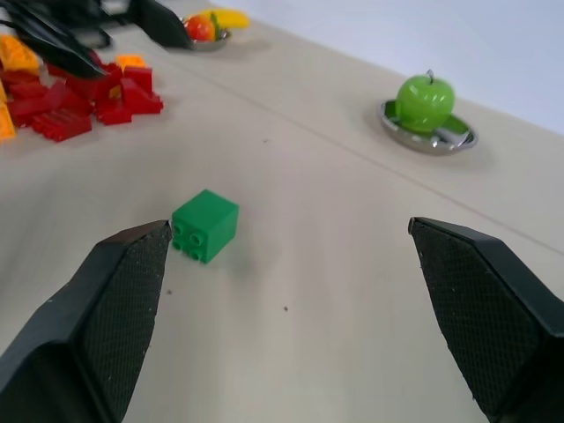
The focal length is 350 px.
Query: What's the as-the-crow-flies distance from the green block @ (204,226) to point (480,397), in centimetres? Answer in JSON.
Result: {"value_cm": 18.5}
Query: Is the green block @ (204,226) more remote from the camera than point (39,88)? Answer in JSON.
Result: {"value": false}
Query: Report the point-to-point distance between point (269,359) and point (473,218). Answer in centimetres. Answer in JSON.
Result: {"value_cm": 25.6}
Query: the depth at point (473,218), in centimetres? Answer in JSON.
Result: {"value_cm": 34.1}
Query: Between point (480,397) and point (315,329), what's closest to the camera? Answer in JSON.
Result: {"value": "point (480,397)"}
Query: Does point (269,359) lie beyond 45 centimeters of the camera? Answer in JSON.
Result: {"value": false}
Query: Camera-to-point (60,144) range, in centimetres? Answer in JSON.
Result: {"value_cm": 32.6}
